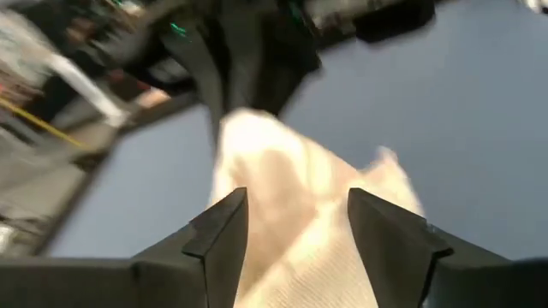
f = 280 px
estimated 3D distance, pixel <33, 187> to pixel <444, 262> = 445 centimetres
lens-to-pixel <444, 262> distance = 6 centimetres
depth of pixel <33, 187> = 334 centimetres
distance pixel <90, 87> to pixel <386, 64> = 410 centimetres
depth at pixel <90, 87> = 351 centimetres
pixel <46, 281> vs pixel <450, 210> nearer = pixel <46, 281>
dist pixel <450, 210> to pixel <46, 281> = 24 centimetres
